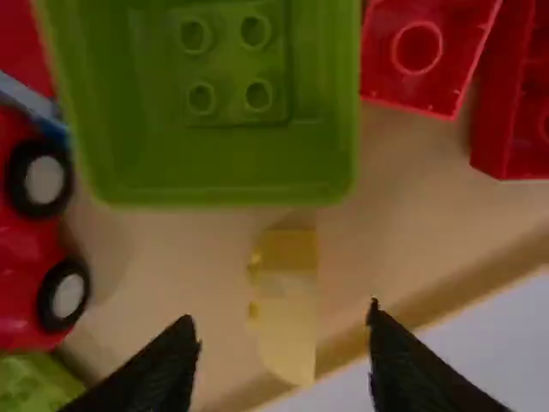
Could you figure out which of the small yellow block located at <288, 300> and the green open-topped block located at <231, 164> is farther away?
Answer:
The small yellow block is more distant.
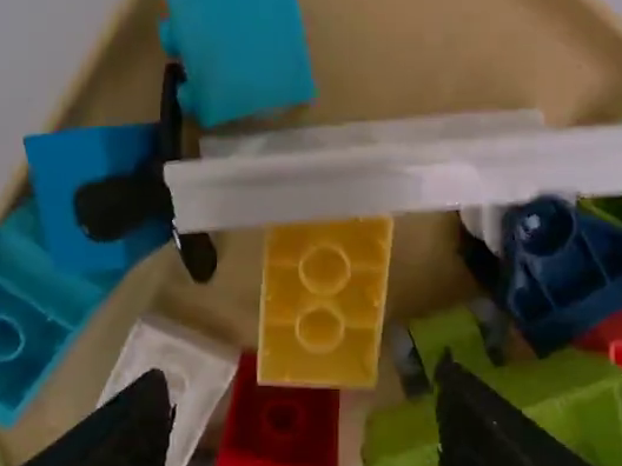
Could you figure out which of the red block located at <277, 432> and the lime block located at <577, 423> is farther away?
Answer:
The red block is more distant.
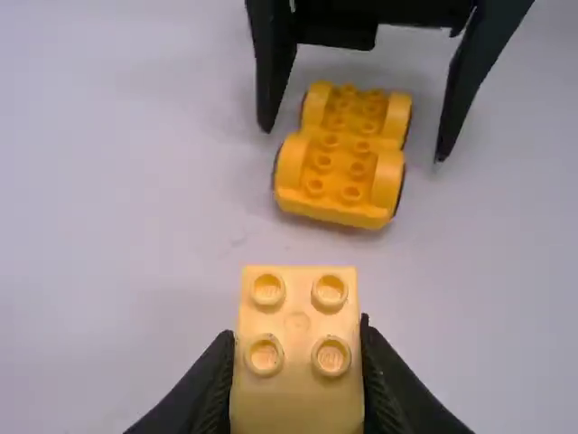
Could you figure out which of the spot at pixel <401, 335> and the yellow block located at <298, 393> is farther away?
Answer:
The spot at pixel <401, 335> is more distant.
